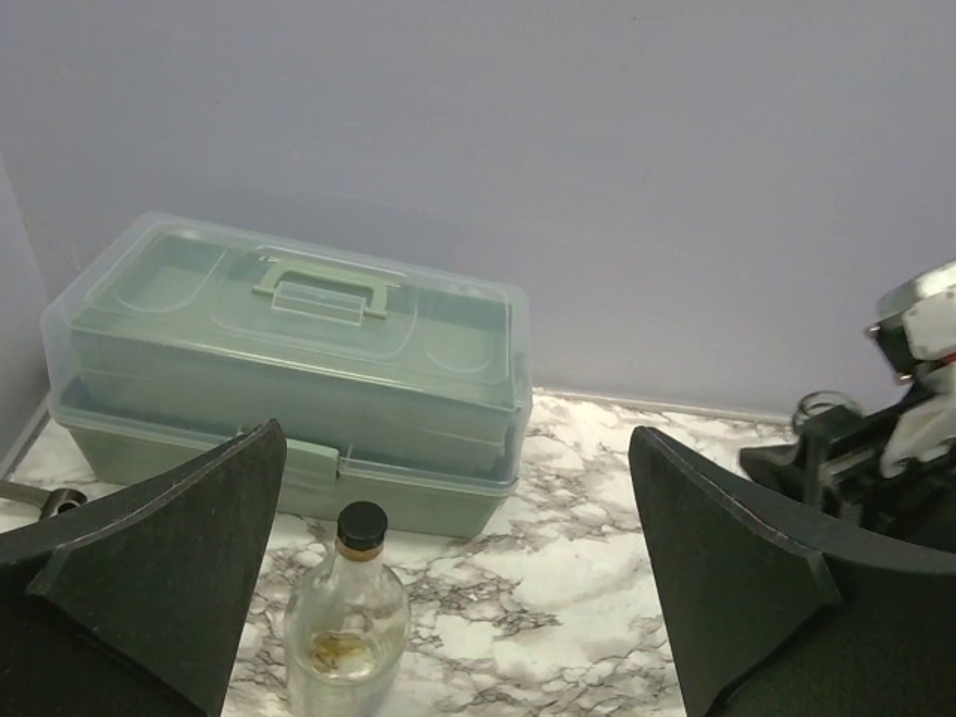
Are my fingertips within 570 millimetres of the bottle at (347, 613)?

Yes.

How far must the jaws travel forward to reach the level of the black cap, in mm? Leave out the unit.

65

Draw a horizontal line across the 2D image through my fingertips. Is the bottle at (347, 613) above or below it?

Below.

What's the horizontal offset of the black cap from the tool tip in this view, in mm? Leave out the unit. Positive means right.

-61

